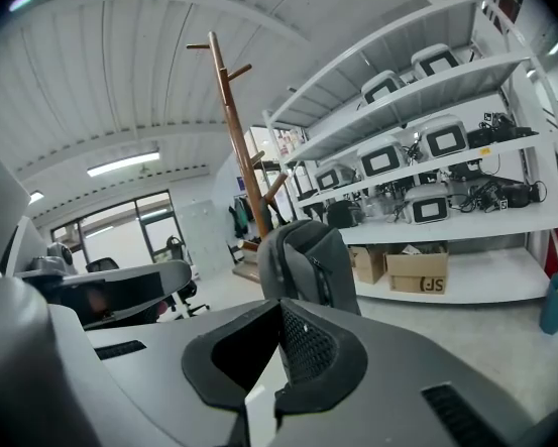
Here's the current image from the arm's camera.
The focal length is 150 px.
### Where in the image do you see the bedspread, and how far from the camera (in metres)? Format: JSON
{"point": null, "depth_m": null}

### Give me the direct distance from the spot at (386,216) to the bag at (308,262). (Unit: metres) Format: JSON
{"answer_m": 1.33}

